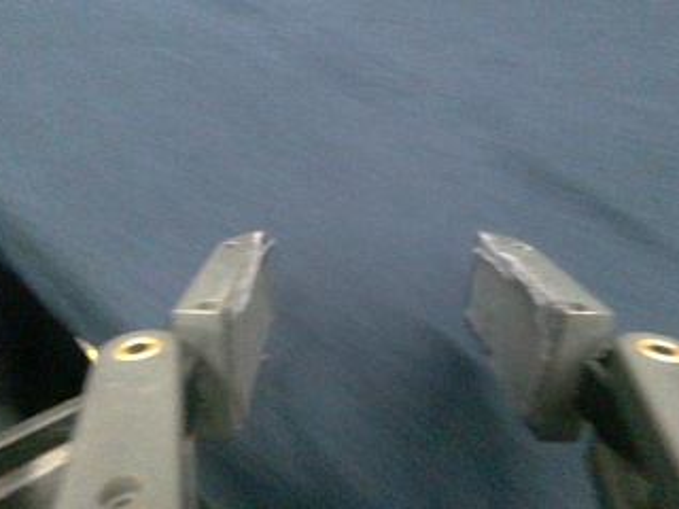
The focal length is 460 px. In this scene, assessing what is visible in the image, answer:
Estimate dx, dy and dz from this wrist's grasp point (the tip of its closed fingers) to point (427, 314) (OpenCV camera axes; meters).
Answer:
(0.020, 0.010, 0.027)

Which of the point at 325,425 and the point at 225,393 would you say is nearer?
the point at 225,393

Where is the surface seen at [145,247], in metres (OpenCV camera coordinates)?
(-0.068, -0.003, 0.159)

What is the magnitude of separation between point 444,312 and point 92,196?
5.31 inches

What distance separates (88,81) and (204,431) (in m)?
0.190

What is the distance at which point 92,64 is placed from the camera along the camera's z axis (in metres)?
0.212

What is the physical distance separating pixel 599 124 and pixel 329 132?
0.110 m

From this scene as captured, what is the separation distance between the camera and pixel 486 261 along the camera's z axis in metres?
0.101

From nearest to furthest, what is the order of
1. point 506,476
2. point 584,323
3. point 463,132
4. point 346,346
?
point 584,323 → point 506,476 → point 346,346 → point 463,132

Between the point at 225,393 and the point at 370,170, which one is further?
the point at 370,170

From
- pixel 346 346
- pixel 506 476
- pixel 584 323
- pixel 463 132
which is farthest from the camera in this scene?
pixel 463 132

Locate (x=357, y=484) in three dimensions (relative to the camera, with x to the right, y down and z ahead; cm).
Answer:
(0.4, 5.5, 10.9)

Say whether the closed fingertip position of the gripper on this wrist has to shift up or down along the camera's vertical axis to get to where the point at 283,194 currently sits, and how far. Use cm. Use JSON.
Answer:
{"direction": "up", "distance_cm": 3.1}

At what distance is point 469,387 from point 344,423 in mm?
35

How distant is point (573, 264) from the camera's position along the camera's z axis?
0.152 metres

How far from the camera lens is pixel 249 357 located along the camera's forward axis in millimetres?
86

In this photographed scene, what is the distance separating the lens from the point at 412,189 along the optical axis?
17.2 cm

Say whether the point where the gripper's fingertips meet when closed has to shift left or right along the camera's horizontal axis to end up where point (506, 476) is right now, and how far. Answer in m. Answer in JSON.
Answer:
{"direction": "right", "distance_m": 0.032}

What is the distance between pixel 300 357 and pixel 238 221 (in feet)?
0.193

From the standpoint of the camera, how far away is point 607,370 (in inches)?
2.83

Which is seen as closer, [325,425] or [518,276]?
[518,276]

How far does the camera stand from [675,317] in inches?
5.30

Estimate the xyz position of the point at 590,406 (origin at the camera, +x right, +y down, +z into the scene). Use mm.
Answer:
(41, 25, 75)

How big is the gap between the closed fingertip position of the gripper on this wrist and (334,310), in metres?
0.032

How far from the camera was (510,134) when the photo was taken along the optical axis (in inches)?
7.34

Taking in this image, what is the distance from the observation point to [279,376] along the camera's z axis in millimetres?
128

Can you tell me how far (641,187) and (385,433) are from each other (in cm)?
13.4
